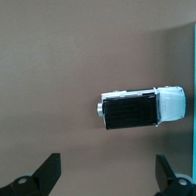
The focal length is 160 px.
For the jeep at pixel (142, 107), what's the left/right correction for the gripper? Answer in a sentence.
Laterally, the jeep at pixel (142, 107) lies away from the gripper tips by 4.2 cm right.
What's the along-axis gap between the gripper tips and the jeep at pixel (142, 107)? Answer in a sentence.
The fingertips would draw even with the jeep at pixel (142, 107) after a forward move of 6.1 cm.
wrist camera vertical offset from the gripper's centerline to the jeep at pixel (142, 107)
Answer in a sentence.
Aligning the fingers with the jeep at pixel (142, 107), as seen in the wrist camera, takes a vertical move of 4.1 cm up.
